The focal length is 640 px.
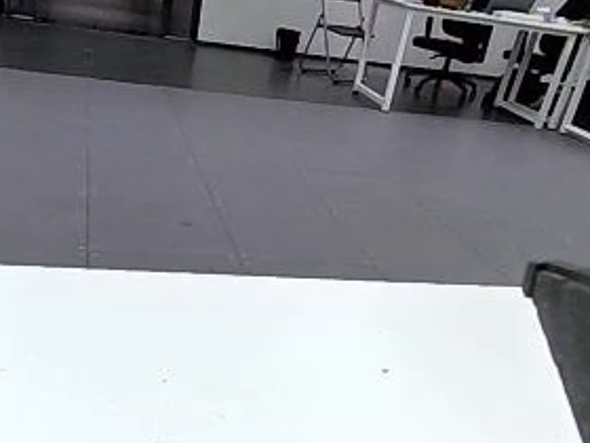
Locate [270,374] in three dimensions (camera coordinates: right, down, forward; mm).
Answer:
(-14, 85, 352)

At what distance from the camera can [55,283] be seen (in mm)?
389

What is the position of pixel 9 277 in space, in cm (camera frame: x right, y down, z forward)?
(-18.0, 3.5, 38.5)

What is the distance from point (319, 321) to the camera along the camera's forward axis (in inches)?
16.36

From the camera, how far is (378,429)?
0.331 metres

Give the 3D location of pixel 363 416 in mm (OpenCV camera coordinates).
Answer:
(35, 102, 337)

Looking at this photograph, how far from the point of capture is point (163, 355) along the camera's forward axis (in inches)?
13.63

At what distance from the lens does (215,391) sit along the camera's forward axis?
32.8 centimetres

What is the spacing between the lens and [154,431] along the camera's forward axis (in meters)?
0.292

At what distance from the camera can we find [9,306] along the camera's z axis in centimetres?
35.6

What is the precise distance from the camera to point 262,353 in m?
0.369

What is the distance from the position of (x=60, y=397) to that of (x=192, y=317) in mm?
105

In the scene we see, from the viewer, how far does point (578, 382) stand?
8.8 centimetres
